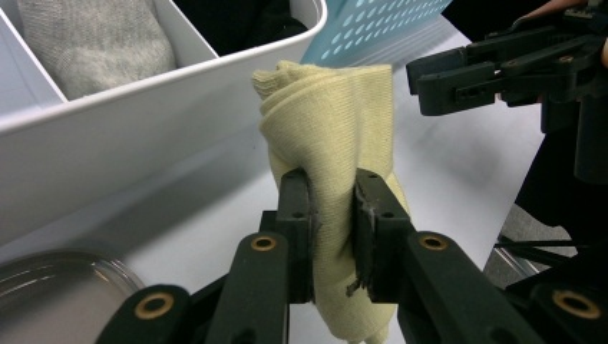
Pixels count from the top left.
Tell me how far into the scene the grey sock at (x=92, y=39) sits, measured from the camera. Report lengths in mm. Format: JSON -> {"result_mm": 127}
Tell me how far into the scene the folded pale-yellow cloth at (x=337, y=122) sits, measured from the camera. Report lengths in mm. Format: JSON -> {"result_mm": 83}
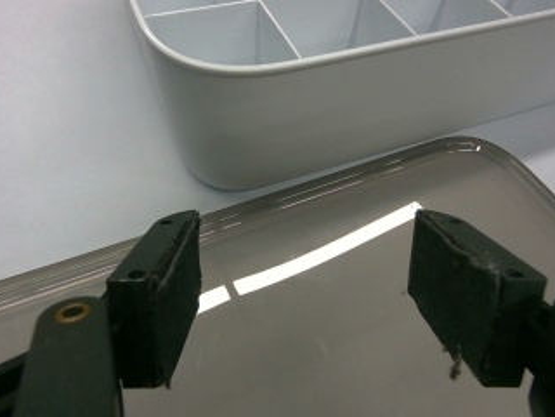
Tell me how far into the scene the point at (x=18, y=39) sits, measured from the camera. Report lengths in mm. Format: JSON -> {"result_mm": 244}
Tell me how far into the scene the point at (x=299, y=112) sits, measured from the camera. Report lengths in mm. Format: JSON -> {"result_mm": 146}
